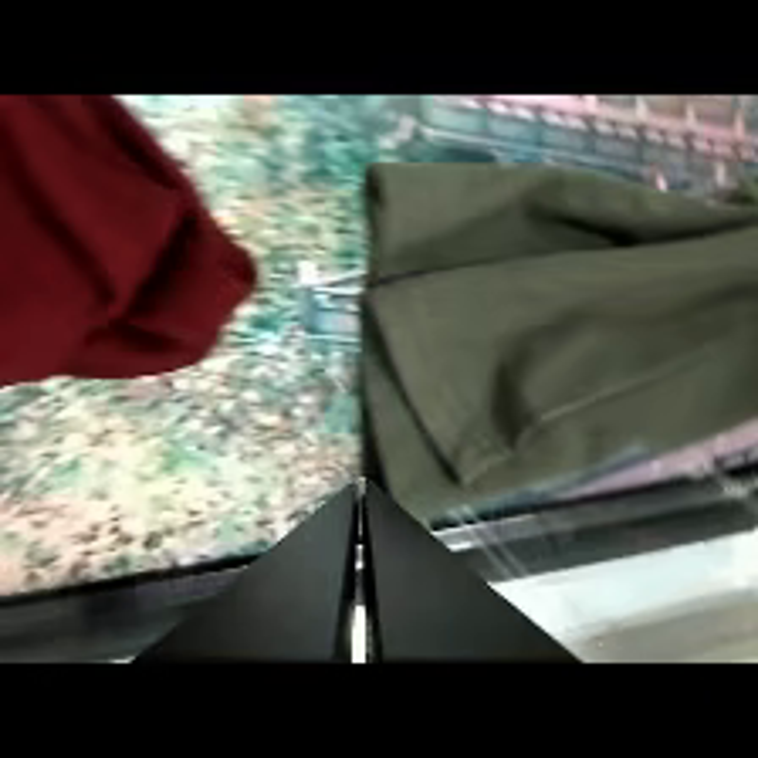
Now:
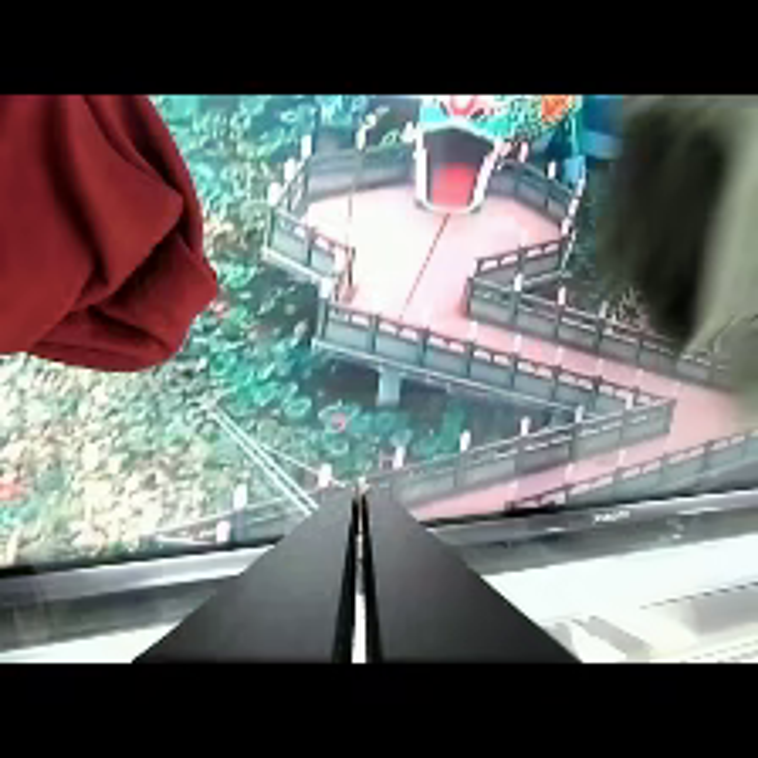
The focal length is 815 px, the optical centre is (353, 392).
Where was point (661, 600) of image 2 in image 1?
out of view
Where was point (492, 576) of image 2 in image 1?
[604, 560]
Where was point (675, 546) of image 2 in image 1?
out of view
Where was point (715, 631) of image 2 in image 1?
out of view
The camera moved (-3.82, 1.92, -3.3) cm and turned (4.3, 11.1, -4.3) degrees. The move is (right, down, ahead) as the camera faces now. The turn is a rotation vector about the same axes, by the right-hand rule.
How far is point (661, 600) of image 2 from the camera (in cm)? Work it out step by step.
Match in image 1: out of view, so can't triangulate
Estimated depth: about 51.3 cm
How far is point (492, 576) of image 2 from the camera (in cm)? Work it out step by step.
Match in image 1: (604, 560)
Lens distortion: small
With the camera's turn undone = (604, 560) rotated by (-4.3, -11.1, 4.3) degrees = (427, 630)
Parallax in x = 427 - 492 = -65 px
Pixels from centre = 427 - 353 = 74 px
Depth = (focal length * move right - pixels from centre * move ahead) / parallax = (815 * (-3.82) - 74 * (-3.3)) / (-65) = (-3113.3 - (-244.2)) / (-65) = -2869.1 / (-65) = 44.1 cm
